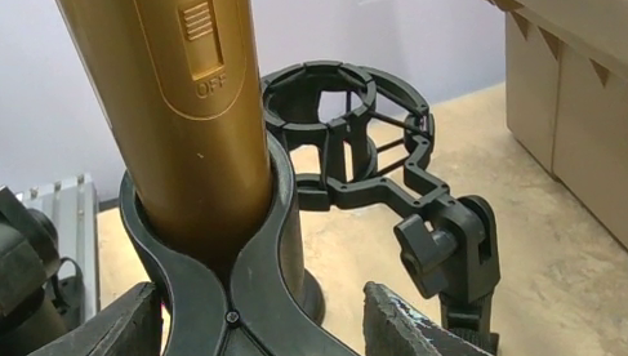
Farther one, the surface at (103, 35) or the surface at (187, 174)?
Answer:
The surface at (187, 174) is farther.
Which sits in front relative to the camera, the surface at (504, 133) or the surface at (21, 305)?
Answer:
The surface at (21, 305) is nearer.
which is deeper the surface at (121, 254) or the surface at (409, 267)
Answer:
Farther: the surface at (121, 254)
